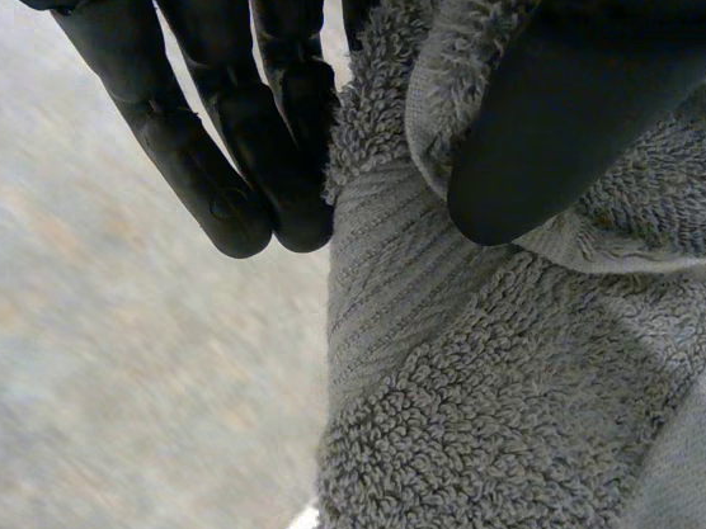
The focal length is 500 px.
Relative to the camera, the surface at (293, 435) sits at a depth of 626 mm.
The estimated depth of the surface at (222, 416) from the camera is 599 mm.
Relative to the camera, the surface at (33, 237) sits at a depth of 535 mm.
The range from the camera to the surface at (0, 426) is 526 mm.
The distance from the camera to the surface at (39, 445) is 538 mm.
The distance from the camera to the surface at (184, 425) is 586 mm.
